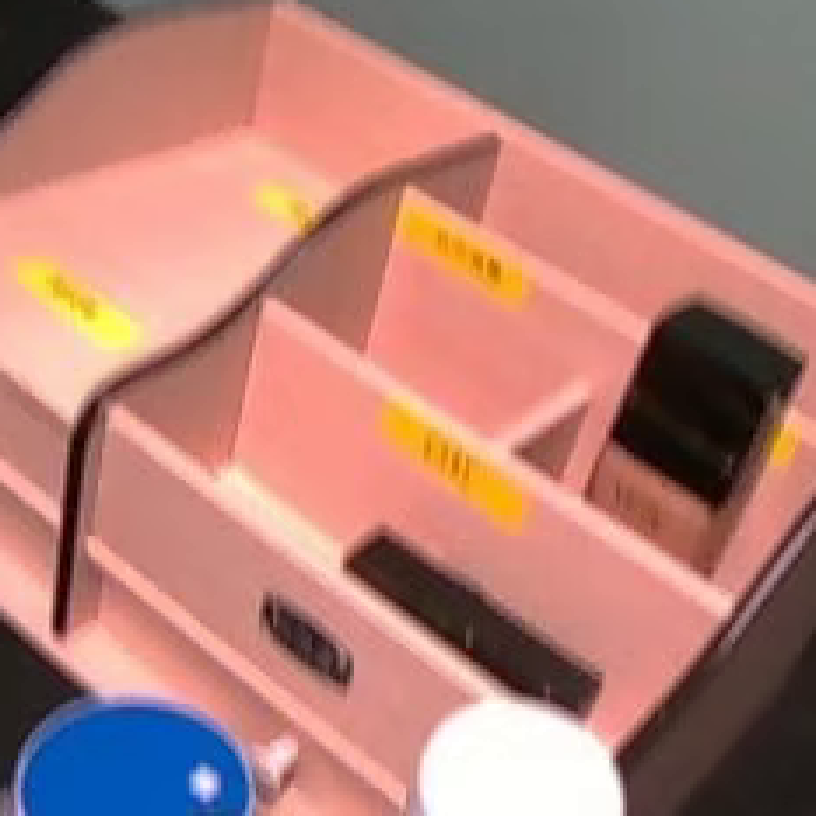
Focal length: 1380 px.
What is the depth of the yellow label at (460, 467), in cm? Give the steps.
Actual size ≈ 5.0 cm
Edges: (382, 409), (525, 516)
Size in the image = √((525 - 382)² + (516 - 409)²) = 179 px
Distance = focal length · actual size / size in the image = 1380 · 5.0 / 179 = 38.5 cm
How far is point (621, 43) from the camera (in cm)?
61.1
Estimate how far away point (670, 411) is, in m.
0.364
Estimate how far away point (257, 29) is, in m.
0.502
